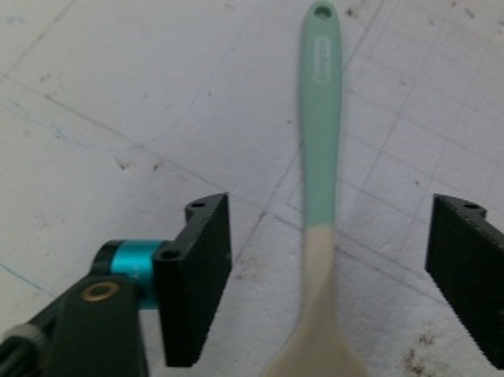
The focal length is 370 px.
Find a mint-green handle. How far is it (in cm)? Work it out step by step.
Pixel: (321, 68)
Endpoints: (300, 114), (339, 114)
Size in pixels = 339 − 300 = 39 px
True size ≈ 1.7 cm
Depth = focal length × true size ÷ size in pixels = 370 × 1.7 ÷ 39 = 16.1 cm
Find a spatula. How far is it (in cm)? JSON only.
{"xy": [316, 374], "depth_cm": 12.9}
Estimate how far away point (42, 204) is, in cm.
14.2
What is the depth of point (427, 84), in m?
0.165
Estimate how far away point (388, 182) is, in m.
0.151
